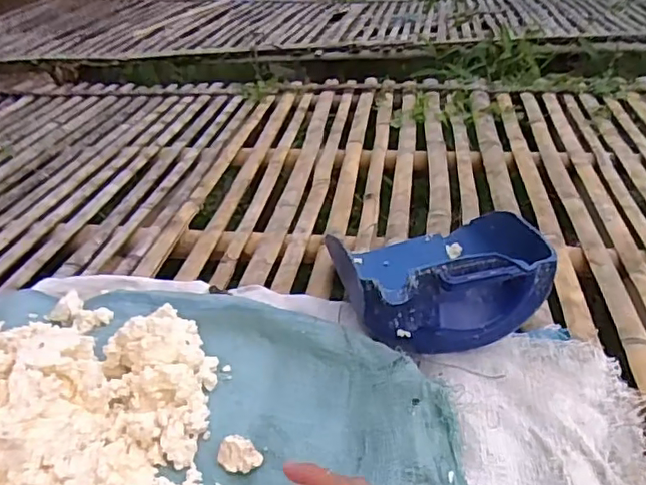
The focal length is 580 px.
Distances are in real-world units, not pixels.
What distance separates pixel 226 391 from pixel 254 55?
185.1 cm

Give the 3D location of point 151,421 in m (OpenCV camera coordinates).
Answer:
(-0.212, 0.221, 0.719)

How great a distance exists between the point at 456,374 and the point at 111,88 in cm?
165.1

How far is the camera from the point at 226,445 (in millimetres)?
704

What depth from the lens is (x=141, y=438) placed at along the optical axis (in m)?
0.701

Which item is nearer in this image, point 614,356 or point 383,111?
point 614,356

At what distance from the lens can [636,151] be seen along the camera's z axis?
4.387 feet

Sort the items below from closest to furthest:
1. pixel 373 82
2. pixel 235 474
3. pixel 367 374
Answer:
pixel 235 474
pixel 367 374
pixel 373 82

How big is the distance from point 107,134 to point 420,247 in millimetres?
1041

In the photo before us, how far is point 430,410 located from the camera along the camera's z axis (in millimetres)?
698

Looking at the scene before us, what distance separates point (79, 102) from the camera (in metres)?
1.882

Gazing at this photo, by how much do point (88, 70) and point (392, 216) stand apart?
178.2 cm

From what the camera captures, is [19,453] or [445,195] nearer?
[19,453]

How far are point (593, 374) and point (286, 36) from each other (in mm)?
2124

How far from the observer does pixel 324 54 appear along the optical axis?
2258mm

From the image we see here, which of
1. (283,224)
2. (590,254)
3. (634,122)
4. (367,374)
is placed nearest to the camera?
(367,374)

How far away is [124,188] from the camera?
1.366 meters

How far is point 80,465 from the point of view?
25.33 inches

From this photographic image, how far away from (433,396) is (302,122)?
1084 millimetres

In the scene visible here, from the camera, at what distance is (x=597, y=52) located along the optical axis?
1.987m

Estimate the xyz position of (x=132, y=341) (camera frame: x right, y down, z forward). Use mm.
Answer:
(-261, 135, 798)

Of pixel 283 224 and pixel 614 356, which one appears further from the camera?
pixel 283 224

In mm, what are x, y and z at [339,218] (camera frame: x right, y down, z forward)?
(33, -48, 1190)
